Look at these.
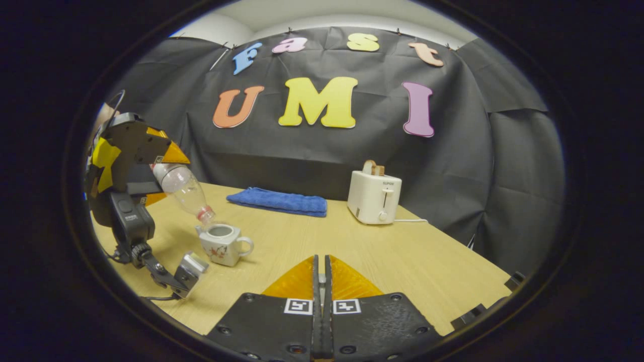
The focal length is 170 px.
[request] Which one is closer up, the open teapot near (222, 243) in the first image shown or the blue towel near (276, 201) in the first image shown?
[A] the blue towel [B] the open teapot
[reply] [B]
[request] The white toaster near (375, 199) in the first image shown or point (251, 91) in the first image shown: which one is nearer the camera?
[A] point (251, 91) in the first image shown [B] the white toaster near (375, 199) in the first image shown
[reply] [B]
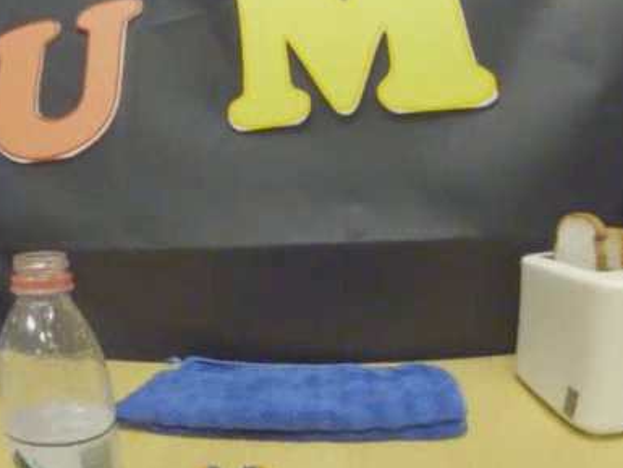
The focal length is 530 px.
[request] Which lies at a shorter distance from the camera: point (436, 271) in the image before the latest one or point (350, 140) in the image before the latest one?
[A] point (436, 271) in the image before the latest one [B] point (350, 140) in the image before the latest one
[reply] [A]
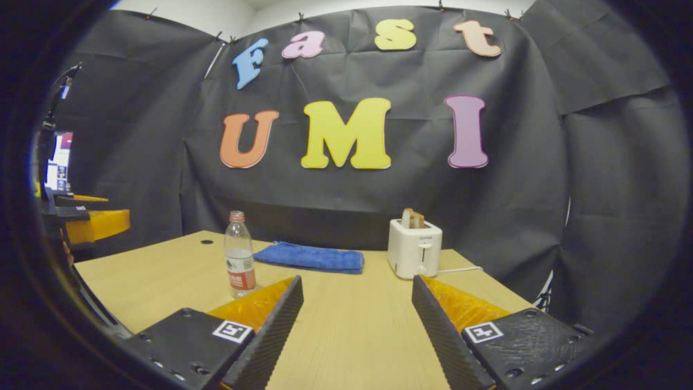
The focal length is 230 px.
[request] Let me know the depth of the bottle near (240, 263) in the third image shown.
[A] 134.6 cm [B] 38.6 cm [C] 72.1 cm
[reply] [B]
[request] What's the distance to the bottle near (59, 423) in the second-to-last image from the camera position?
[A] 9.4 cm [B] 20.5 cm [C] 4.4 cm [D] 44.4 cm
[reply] [B]
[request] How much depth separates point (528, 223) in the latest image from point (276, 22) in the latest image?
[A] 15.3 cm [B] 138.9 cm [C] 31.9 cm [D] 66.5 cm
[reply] [C]
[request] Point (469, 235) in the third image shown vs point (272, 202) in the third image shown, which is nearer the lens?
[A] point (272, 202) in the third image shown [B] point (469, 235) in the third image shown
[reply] [B]
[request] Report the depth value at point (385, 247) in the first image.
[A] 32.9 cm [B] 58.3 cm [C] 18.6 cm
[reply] [A]
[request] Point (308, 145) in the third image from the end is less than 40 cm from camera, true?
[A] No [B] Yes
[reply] [A]
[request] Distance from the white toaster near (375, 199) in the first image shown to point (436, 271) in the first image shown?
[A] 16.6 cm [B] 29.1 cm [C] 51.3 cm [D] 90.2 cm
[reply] [B]
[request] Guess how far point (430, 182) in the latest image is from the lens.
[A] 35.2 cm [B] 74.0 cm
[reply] [B]
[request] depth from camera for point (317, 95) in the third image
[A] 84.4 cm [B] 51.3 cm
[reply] [A]
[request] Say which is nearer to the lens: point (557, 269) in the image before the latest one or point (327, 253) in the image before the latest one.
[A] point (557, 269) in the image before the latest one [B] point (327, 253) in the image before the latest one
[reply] [A]
